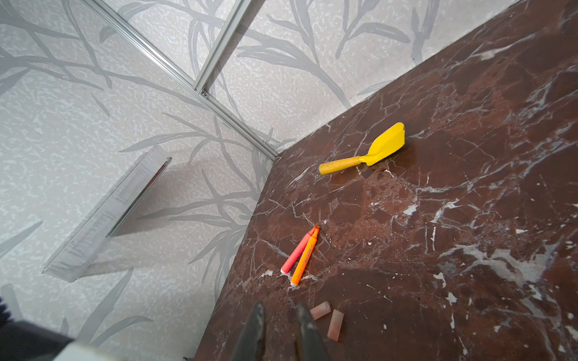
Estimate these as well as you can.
| estimated depth of the pink-red pen at column 297, row 252 | 47 cm |
| the point at column 60, row 134 depth | 56 cm |
| more remote of the point at column 419, row 272 and the point at column 89, row 67 | the point at column 89, row 67 |
| sensor-to-point at column 139, row 122 distance | 69 cm |
